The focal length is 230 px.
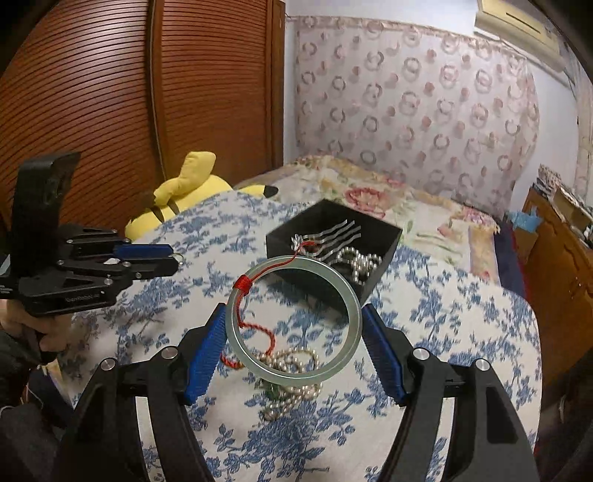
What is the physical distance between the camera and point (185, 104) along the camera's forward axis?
0.714 m

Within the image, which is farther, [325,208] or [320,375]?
[325,208]

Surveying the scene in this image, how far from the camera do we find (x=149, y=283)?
27.0 centimetres

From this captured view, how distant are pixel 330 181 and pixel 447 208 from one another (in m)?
0.694

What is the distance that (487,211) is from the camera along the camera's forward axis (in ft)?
4.897

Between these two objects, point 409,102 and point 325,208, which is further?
point 409,102

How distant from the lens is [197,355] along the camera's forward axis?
0.071 meters

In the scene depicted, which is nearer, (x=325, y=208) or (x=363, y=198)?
(x=325, y=208)

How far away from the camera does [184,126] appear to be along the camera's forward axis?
2.511 ft

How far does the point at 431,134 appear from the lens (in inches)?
58.37

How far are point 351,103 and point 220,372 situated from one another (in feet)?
7.071

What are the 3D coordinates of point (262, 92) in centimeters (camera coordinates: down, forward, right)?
(-88.5, 105.8, -18.5)

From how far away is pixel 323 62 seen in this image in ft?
5.122

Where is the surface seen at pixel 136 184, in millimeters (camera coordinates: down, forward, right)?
(-259, 716, -627)

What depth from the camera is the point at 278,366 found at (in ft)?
0.625

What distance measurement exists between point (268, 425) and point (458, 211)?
1.338 meters

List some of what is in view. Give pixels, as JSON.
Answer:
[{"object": "wooden slatted door", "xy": [93, 111]}, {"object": "pale green bangle", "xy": [348, 297]}]

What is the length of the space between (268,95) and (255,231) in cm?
112.8
